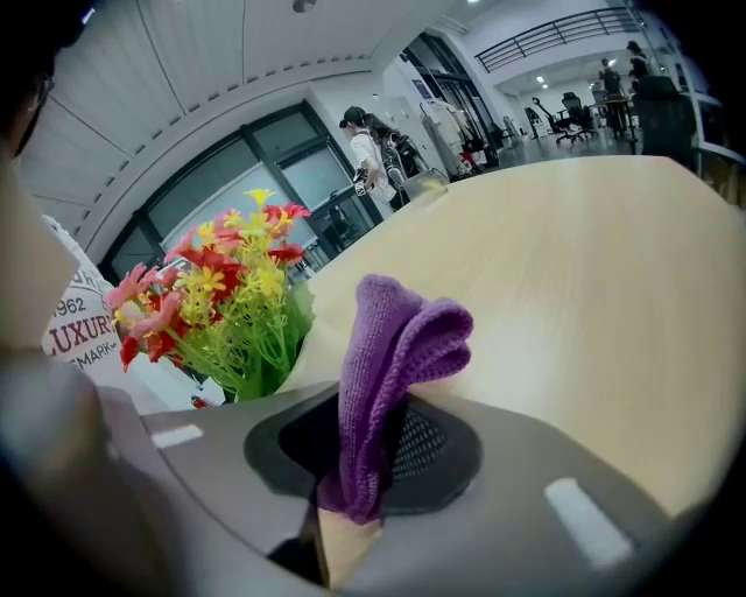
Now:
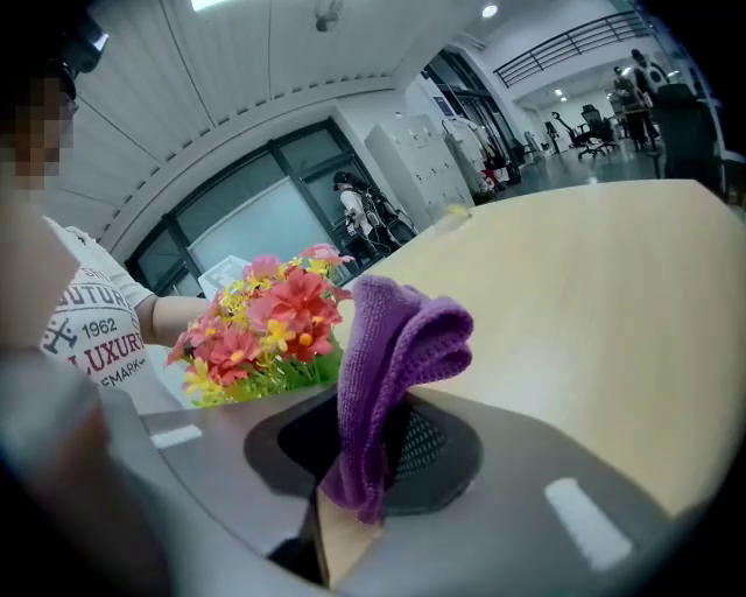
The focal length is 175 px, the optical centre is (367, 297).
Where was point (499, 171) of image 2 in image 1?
[477, 154]
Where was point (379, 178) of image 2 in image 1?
[355, 161]
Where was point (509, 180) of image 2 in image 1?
[487, 163]
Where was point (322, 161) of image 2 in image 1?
[296, 145]
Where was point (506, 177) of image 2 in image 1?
[484, 160]
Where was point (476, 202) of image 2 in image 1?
[452, 181]
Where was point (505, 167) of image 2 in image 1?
[483, 150]
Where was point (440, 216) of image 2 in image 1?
[416, 193]
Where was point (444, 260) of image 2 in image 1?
[421, 231]
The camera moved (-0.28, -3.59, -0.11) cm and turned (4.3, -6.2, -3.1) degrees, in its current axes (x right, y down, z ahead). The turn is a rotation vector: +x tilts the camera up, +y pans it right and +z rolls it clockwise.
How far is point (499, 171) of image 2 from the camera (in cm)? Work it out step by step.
Match in image 1: (477, 154)
Lens distortion: too large to triangulate
Depth ≈ 238.2 cm
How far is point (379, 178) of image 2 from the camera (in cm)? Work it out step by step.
Match in image 1: (355, 161)
Lens distortion: too large to triangulate
Depth ≈ 223.0 cm
